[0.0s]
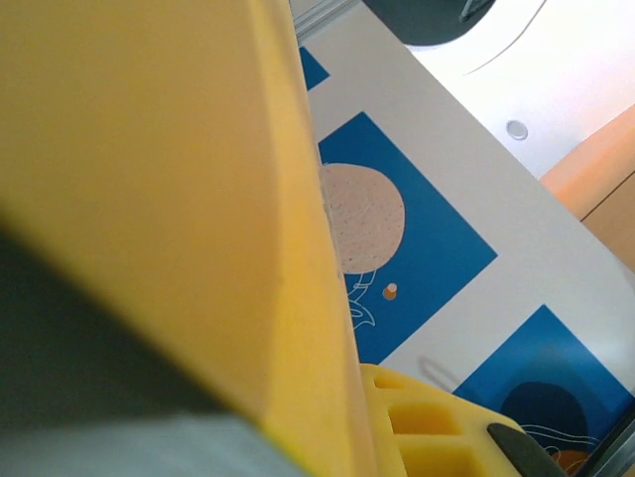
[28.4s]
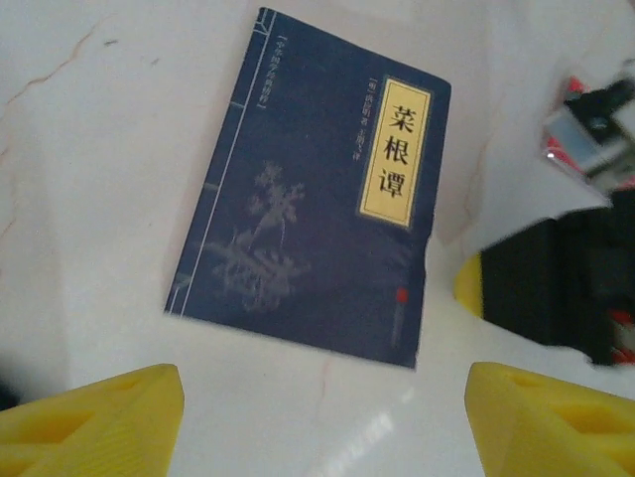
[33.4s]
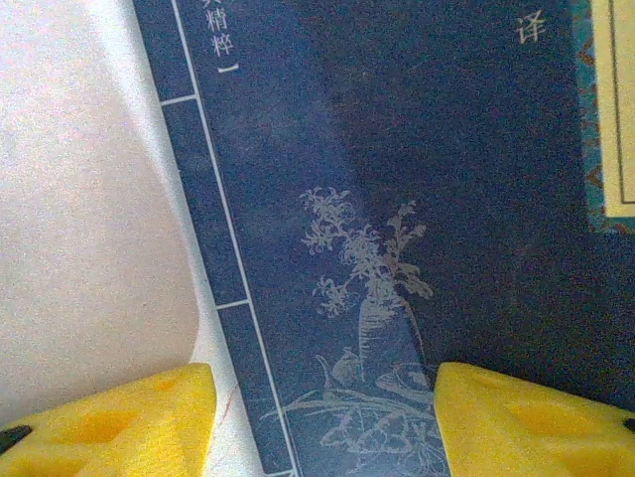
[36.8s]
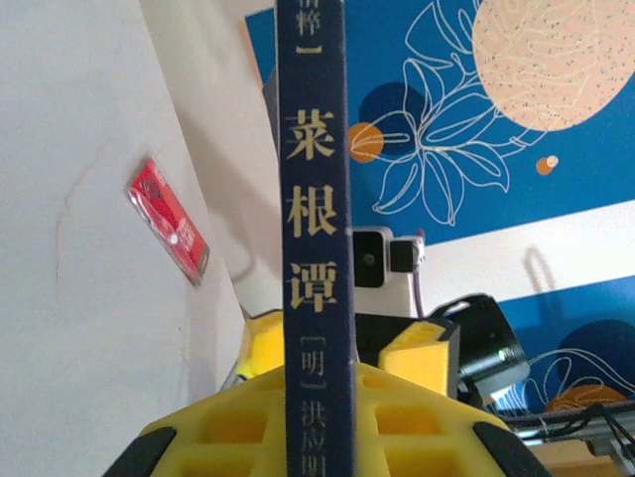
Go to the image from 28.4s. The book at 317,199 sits 219 mm from the camera.
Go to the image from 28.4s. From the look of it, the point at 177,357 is 195 mm from the camera.
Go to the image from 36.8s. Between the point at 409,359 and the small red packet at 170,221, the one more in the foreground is the point at 409,359.
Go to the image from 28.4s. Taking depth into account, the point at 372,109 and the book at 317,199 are 70 mm apart.
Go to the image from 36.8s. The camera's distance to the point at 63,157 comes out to 342 mm.
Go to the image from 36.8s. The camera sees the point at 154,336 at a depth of 410 mm.
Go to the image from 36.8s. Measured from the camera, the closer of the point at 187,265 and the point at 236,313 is the point at 187,265.
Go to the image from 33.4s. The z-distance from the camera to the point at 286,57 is 85 mm.
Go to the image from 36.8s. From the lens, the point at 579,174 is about 598 mm away.
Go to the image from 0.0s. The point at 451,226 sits 788 mm from the camera.
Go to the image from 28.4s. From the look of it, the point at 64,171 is 192 mm from the camera.
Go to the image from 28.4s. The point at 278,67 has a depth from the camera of 228 mm.
